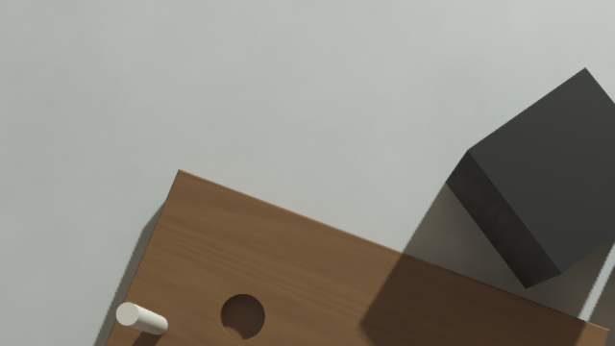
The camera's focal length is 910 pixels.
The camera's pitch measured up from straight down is 13°.
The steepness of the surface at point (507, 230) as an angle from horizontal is 90°.
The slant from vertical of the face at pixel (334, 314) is 90°.
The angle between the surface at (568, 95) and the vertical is 90°.
